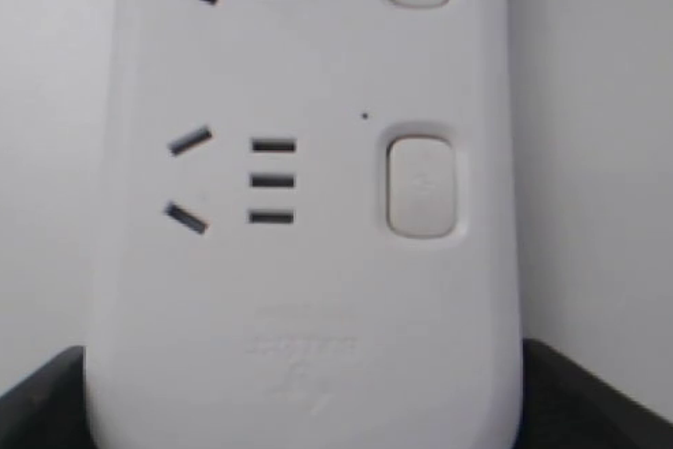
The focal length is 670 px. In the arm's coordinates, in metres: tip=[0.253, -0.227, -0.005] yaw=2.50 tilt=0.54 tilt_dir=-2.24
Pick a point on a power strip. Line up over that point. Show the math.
Power strip: pixel (305, 332)
Spot straight below the gripper: (304, 419)
Offset right in the image ≈ 0.000 m
Offset up in the image ≈ 0.015 m
Image right, in the arm's axes = (cos(yaw), sin(yaw)) = (cos(2.50), sin(2.50)) = (-0.801, 0.598)
Image up, in the arm's axes = (-sin(yaw), cos(yaw)) = (-0.598, -0.801)
Move = offset right × image right + offset up × image up = 0.000 × (-0.801, 0.598) + 0.015 × (-0.598, -0.801) = (-0.009, -0.012) m
Target = tip + move = (0.253, -0.227) + (-0.009, -0.012) = (0.244, -0.239) m
Distance to move = √((-0.009)² + (-0.012)²) = 0.015 m
Lined up to begin with (within 0.02 m)? 0.015 < 0.02, so yes
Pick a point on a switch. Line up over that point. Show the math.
Switch: pixel (421, 161)
Spot straight below the gripper: (304, 419)
Offset right in the image ≈ 0.019 m
Offset up in the image ≈ 0.043 m
Image right, in the arm's axes = (cos(yaw), sin(yaw)) = (cos(2.50), sin(2.50)) = (-0.801, 0.598)
Image up, in the arm's axes = (-sin(yaw), cos(yaw)) = (-0.598, -0.801)
Move = offset right × image right + offset up × image up = 0.019 × (-0.801, 0.598) + 0.043 × (-0.598, -0.801) = (-0.041, -0.023) m
Target = tip + move = (0.253, -0.227) + (-0.041, -0.023) = (0.212, -0.250) m
Distance to move = √((-0.041)² + (-0.023)²) = 0.047 m
Lined up to begin with (within 0.02 m)? 0.047 ≥ 0.02, so no
